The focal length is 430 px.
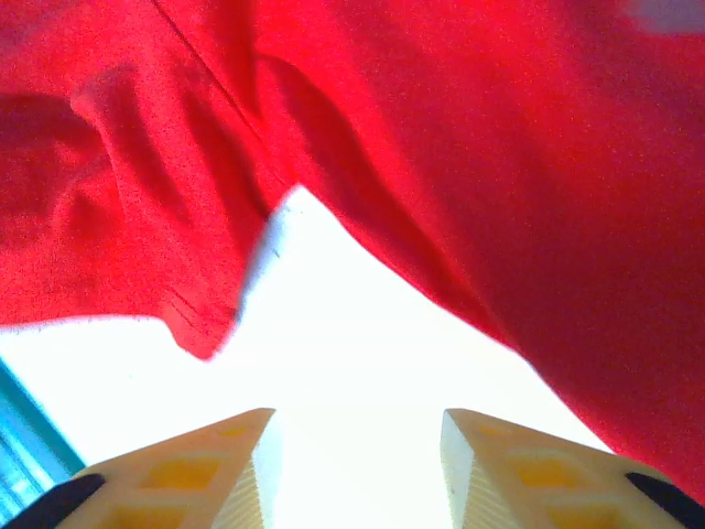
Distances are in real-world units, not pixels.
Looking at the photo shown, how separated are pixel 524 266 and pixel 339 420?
3.30 inches

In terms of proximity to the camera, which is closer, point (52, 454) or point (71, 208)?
point (71, 208)

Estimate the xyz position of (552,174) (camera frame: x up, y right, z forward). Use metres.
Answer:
(0.023, 0.049, 0.105)

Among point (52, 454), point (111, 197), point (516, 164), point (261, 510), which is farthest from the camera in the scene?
point (52, 454)

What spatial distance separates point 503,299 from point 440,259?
0.020m

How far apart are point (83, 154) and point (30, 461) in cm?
19.9

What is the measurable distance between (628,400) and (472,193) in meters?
0.065

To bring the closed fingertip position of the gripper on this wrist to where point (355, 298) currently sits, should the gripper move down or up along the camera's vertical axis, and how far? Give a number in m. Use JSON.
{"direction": "up", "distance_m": 0.025}

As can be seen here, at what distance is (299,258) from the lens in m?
0.148

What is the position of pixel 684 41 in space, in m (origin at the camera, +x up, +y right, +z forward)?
(0.048, 0.070, 0.091)

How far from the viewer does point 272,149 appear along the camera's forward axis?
13.6cm

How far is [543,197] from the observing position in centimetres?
10.8

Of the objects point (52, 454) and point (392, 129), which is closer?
point (392, 129)

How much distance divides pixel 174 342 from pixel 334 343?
7.8 cm

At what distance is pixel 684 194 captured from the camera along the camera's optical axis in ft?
0.314

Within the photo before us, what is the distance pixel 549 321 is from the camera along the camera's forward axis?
11.1cm

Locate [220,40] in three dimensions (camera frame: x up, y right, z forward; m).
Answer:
(0.072, -0.042, 0.135)

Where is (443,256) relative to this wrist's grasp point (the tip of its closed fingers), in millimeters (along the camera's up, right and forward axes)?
(38, 24, 28)

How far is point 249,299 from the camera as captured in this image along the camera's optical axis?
0.527ft

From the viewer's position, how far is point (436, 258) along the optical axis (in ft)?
0.400

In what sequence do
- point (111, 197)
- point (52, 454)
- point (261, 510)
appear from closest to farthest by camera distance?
point (261, 510) → point (111, 197) → point (52, 454)

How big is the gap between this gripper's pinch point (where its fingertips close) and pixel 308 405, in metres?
0.068

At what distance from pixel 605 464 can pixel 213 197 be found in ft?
0.436

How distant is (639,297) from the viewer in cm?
10.2

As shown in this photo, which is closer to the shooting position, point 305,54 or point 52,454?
point 305,54

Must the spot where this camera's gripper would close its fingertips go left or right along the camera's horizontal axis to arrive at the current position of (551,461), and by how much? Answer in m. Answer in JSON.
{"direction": "right", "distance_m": 0.031}

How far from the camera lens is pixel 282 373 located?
0.160 meters
